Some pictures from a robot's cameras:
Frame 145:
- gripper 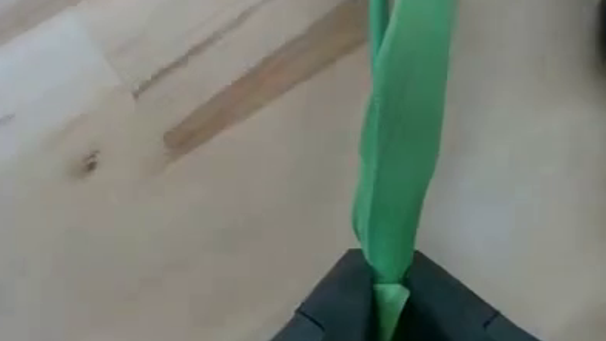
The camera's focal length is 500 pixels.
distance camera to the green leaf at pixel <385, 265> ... 0.09 m
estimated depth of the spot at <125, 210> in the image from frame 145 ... 0.12 m
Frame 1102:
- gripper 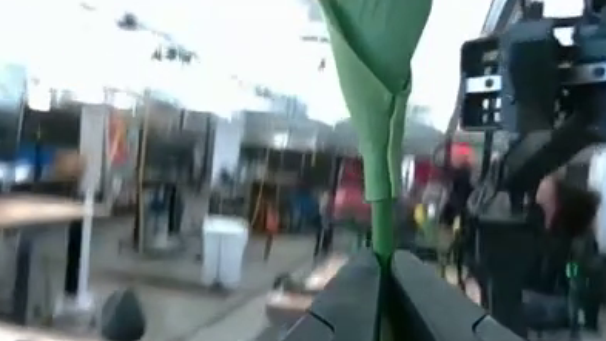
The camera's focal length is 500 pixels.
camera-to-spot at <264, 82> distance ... 5.53 m
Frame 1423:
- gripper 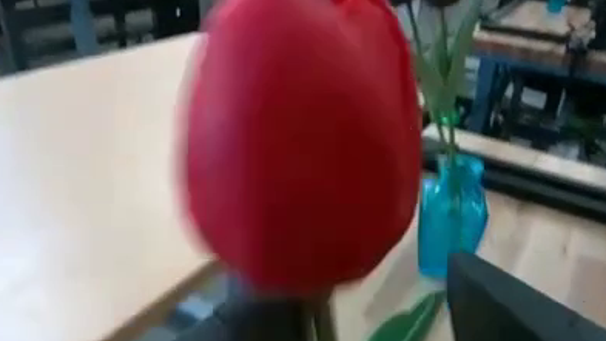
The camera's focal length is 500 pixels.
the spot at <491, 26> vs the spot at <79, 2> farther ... the spot at <79, 2>
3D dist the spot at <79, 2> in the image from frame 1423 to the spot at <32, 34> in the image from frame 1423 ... 0.63 m
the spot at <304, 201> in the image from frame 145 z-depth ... 0.12 m
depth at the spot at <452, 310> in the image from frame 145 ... 0.07 m
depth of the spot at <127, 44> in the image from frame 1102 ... 5.19 m
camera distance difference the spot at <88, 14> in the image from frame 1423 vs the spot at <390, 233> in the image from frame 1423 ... 2.53 m
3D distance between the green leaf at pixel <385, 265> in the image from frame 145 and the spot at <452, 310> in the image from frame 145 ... 0.02 m
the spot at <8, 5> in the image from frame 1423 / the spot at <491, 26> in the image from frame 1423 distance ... 2.54 m
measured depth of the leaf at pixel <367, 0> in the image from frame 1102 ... 0.09 m
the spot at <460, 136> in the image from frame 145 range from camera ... 0.13 m
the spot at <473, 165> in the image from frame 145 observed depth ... 0.13 m
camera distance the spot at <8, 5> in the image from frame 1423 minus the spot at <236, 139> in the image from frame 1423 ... 2.75 m
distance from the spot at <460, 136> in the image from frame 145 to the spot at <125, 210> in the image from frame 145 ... 0.08 m
